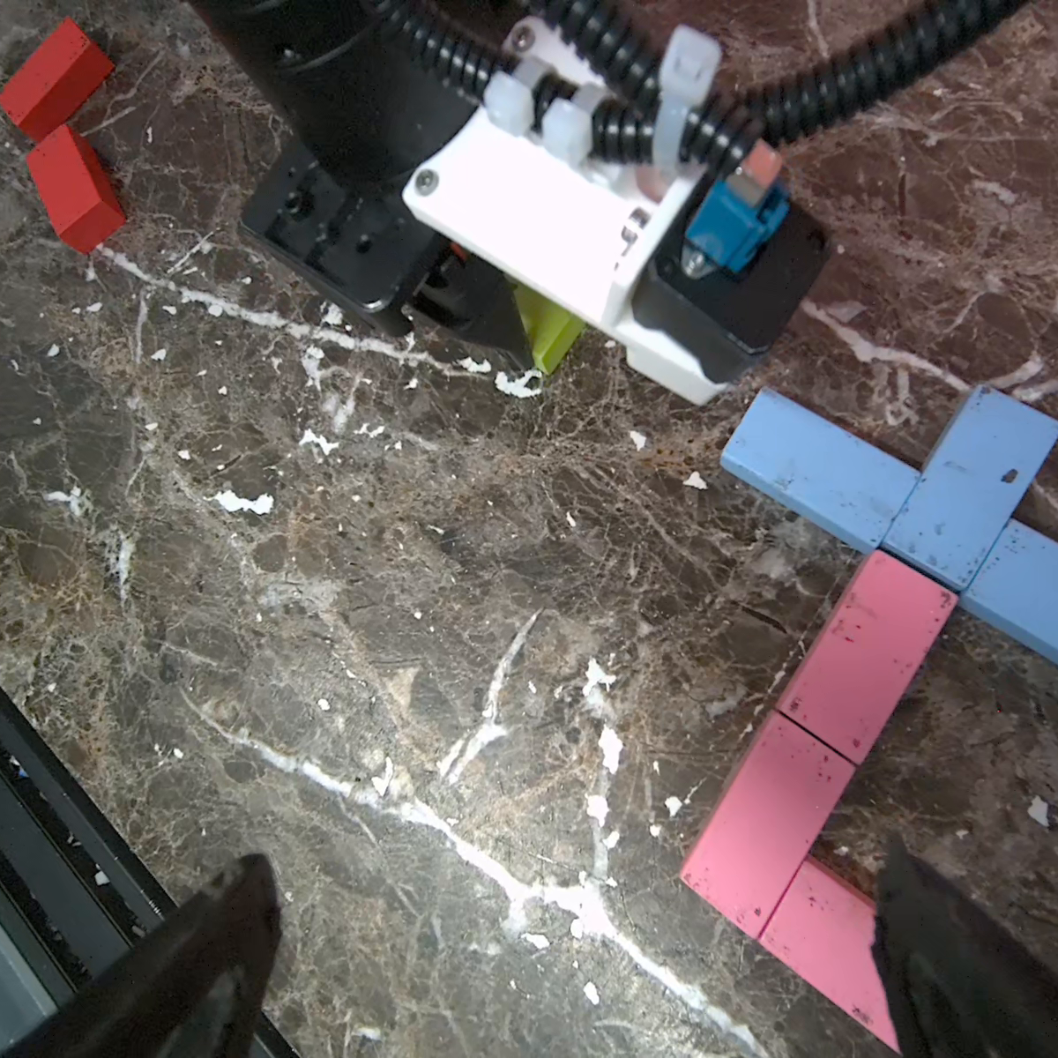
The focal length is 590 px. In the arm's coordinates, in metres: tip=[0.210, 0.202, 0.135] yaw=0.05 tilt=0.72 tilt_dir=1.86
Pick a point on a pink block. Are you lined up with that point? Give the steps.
Pink block: at (787, 780)
Spot straight below the gripper: (644, 777)
Gap right in the image ≈ 0.048 m
Gap up in the image ≈ 0.003 m
Image right, in the arm's axes = (cos(yaw), sin(yaw)) = (cos(0.05), sin(0.05)) = (0.999, 0.050)
Image up, in the arm's axes = (-sin(yaw), cos(yaw)) = (-0.050, 0.999)
Move = gap right · image right + gap up · image up = 0.048 · (0.999, 0.050) + 0.003 · (-0.050, 0.999) = (0.048, 0.005) m
Goal = tip + move = (0.210, 0.202) + (0.048, 0.005) = (0.258, 0.207) m
Distance to move = √(0.048² + 0.005²) = 0.048 m
Lined up (within 0.02 m)? 0.048 ≥ 0.02, so no
